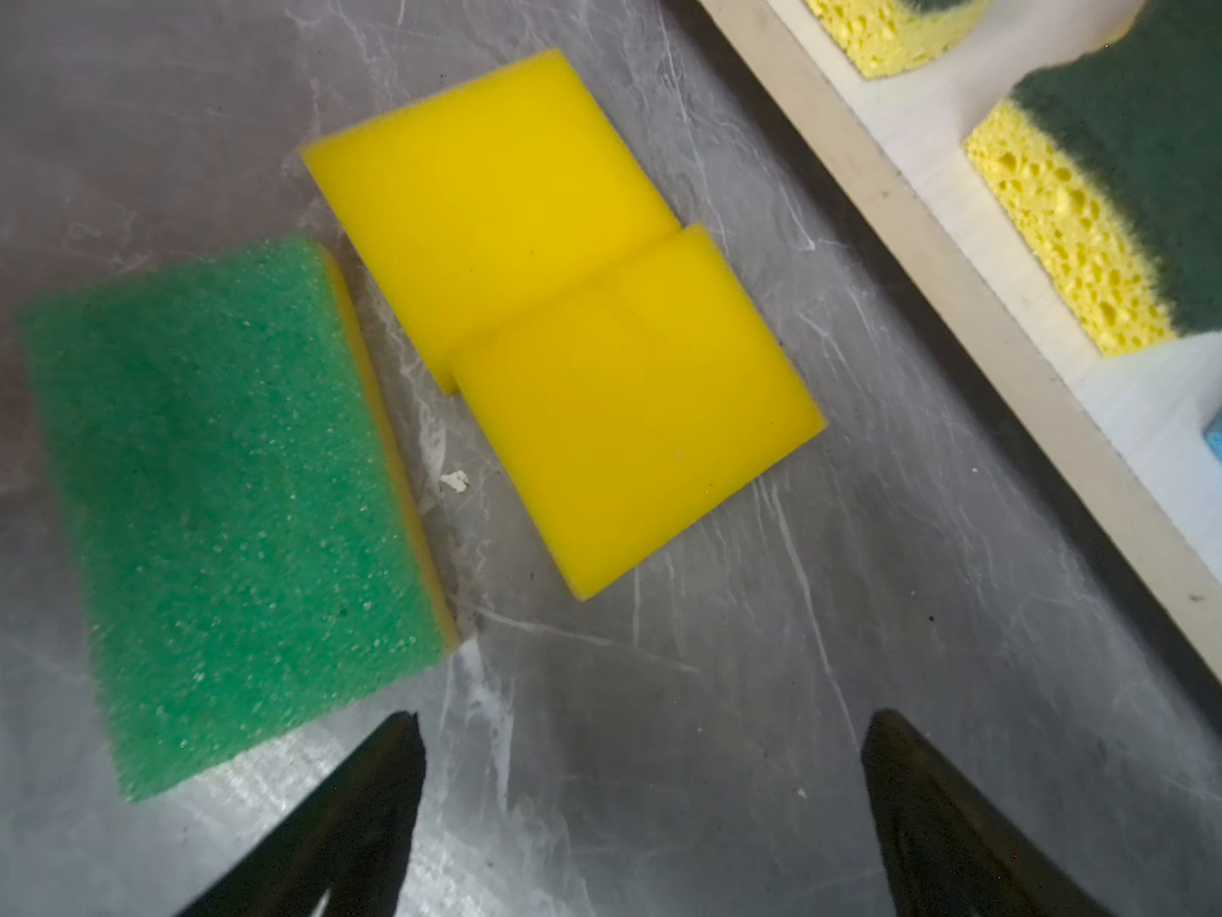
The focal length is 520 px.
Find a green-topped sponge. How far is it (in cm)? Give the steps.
Position in the image: (264, 597)
Endpoints: (180, 266), (292, 726)
Size in pixels = sqrt((292 - 180)**2 + (726 - 266)**2) = 473 px
True size ~ 11.3 cm
Distance from the camera = focal length * true size / size in pixels = 520 * 11.3 / 473 = 12.4 cm
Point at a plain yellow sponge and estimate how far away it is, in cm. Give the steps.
Position in the image: (635, 396)
Endpoints: (512, 479), (770, 332)
Size in pixels = sqrt((770 - 512)**2 + (479 - 332)**2) = 297 px
True size ~ 8.3 cm
Distance from the camera = focal length * true size / size in pixels = 520 * 8.3 / 297 = 14.5 cm
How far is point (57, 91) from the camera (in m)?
0.16
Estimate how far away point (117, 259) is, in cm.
15.1
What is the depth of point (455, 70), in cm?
18.7
